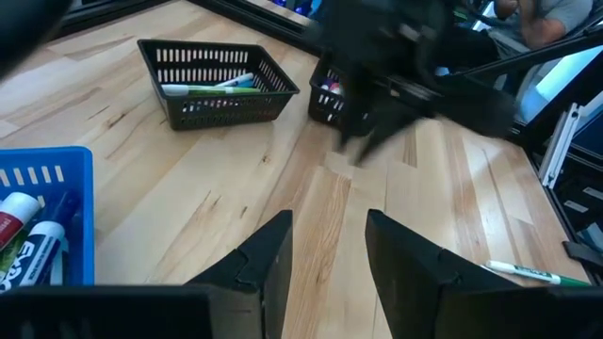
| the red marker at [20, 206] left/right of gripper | Left |
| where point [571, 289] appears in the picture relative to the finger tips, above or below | Below |
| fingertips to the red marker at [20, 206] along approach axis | 74 mm |
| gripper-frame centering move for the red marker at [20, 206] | 188 mm left; 30 mm down |
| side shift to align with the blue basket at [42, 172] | 188 mm left |
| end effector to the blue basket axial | 96 mm |
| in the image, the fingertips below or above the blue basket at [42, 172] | Below |
